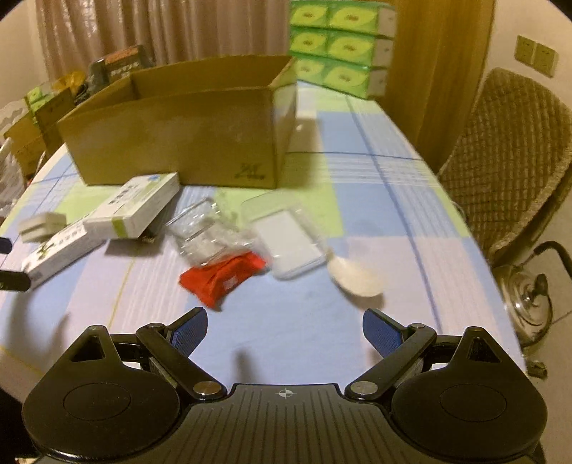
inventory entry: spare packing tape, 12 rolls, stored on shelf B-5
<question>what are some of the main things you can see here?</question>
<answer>table, cardboard box, small items, chair, gripper</answer>
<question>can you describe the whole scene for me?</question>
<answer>a robot gripper is reaching over a table covered with a patterned cloth. a big brown box sits towards the back, with several smaller pale items and a red one in front of it. there's a woven-looking chair off to the right.</answer>
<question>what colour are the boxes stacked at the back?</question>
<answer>the stacked boxes at the back are mostly green.</answer>
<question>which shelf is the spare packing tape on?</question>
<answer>shelf B-5</answer>
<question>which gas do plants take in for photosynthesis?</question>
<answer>carbon dioxide</answer>
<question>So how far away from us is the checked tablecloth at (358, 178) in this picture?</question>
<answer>approximately 32.0 cm</answer>
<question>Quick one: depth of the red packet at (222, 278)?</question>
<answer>approximately 20.8 cm</answer>
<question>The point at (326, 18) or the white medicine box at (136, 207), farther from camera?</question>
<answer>the point at (326, 18)</answer>
